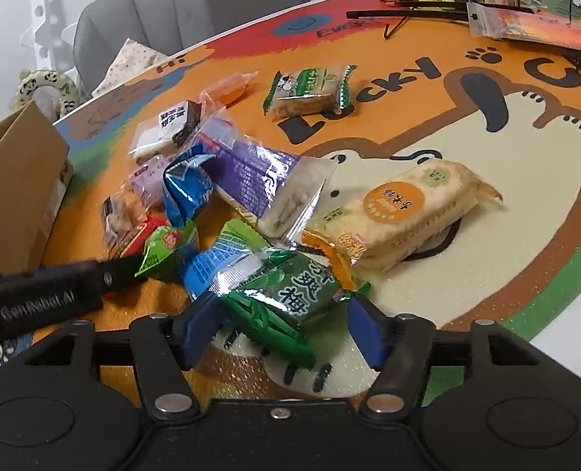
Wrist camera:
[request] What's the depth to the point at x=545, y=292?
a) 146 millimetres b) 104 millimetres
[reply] a)
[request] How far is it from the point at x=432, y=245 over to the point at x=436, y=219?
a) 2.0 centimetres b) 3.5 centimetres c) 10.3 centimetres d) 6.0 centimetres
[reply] a)
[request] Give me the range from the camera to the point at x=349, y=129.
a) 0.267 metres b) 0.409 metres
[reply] a)
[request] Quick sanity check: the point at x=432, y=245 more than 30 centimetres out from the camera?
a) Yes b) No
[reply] b)
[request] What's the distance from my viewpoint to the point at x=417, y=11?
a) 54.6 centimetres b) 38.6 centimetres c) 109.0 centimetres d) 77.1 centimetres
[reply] b)
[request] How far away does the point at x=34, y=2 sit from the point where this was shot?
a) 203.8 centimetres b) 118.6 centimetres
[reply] b)
